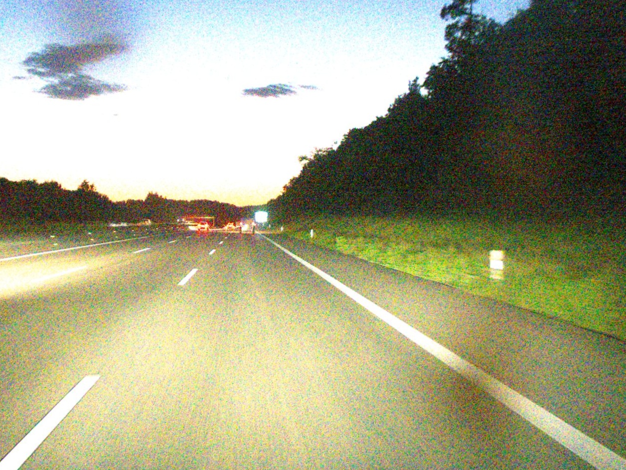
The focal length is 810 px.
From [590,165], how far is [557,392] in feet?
89.5

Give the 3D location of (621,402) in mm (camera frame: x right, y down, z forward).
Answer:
(2720, 1414, 7386)

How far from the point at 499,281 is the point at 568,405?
1142 centimetres

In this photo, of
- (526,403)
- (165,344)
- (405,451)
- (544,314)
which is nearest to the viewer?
(405,451)

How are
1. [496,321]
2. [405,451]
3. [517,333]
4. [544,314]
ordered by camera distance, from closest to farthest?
[405,451]
[517,333]
[496,321]
[544,314]

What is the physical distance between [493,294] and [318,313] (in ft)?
20.3

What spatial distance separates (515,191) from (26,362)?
109 ft

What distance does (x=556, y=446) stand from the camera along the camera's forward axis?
588cm

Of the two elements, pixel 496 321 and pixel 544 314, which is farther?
pixel 544 314

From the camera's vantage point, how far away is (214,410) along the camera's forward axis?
6650 mm

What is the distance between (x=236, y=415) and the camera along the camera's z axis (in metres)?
6.46

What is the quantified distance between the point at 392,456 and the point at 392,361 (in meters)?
3.84

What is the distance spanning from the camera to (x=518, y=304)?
16.5 meters

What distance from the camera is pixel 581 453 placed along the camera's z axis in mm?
5713

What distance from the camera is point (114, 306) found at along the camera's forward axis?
14196mm

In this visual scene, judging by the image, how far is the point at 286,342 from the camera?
409 inches

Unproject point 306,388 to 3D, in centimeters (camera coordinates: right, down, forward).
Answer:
(-6, 136, 758)

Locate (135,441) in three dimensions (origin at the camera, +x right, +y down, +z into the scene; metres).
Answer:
(-1.25, 1.38, 5.66)

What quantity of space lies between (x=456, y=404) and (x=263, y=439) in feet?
6.66

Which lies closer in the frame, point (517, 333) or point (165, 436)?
point (165, 436)

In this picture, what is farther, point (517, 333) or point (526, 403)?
point (517, 333)

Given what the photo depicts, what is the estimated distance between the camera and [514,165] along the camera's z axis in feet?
129

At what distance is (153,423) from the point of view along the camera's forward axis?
20.1 ft
